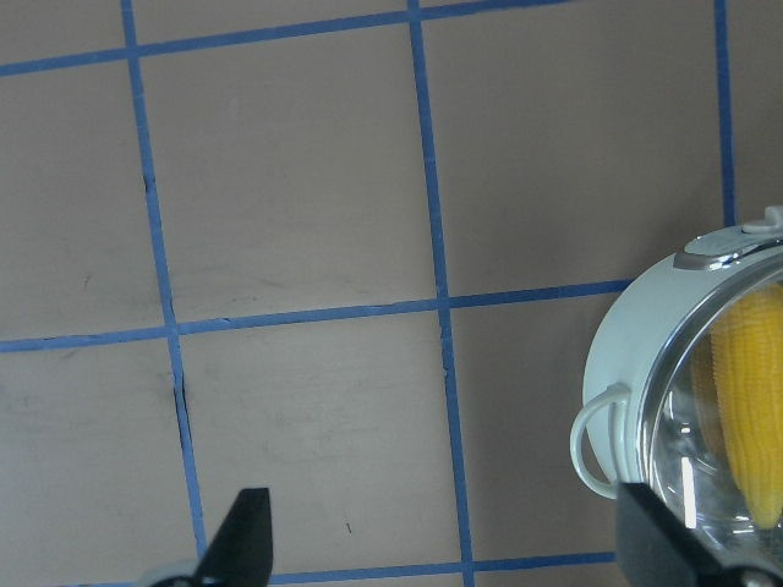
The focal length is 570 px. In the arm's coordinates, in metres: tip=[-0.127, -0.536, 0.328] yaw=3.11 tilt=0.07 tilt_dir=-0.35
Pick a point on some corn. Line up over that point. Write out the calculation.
Corn: pixel (746, 335)
Going straight down, the gripper lands at: (434, 329)
Gap right in the picture ~ 0.210 m
Gap up in the picture ~ 0.010 m
Picture right, in the arm's axes = (cos(yaw), sin(yaw)) = (cos(3.11), sin(3.11)) = (-1.000, 0.032)
Picture up, in the arm's axes = (-sin(yaw), cos(yaw)) = (-0.032, -1.000)
Move = gap right * picture right + gap up * picture up = 0.210 * (-1.000, 0.032) + 0.010 * (-0.032, -1.000) = (-0.210, -0.003) m
Goal = tip + move = (-0.127, -0.536) + (-0.210, -0.003) = (-0.337, -0.539) m
Distance to move = sqrt((-0.210)**2 + (-0.003)**2) = 0.210 m
Lined up before the move (within 0.02 m)? 0.210 >= 0.02, so no
